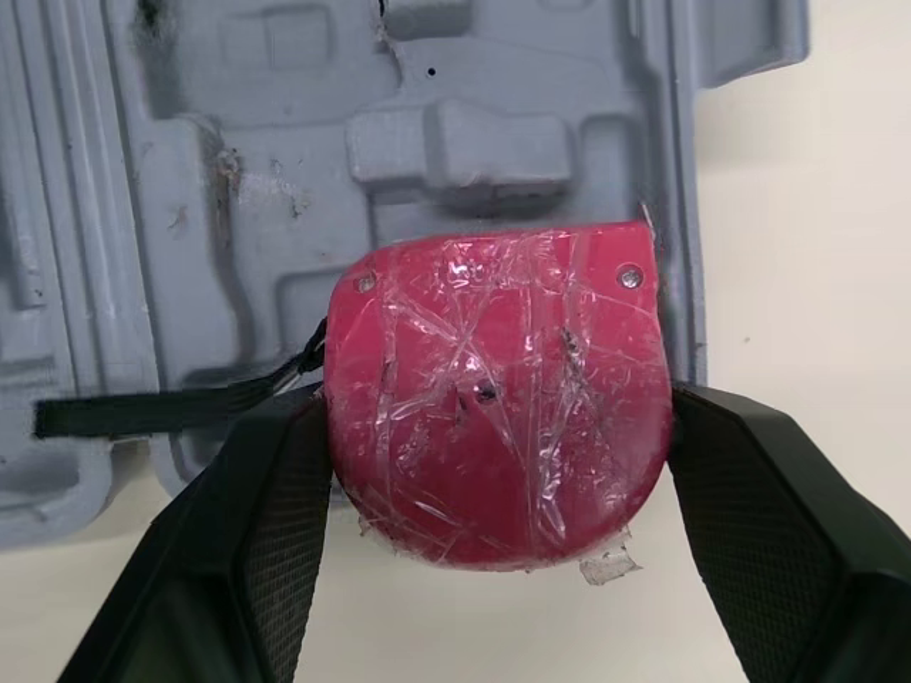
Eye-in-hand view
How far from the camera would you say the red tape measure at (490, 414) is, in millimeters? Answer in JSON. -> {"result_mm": 87}
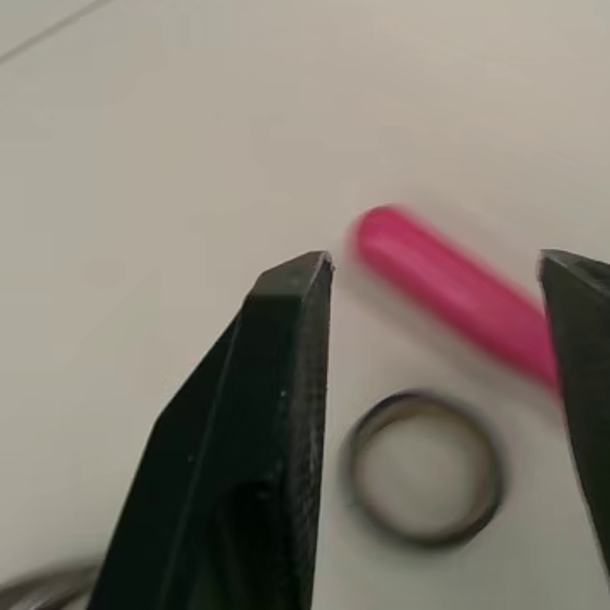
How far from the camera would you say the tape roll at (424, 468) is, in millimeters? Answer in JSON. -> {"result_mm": 181}
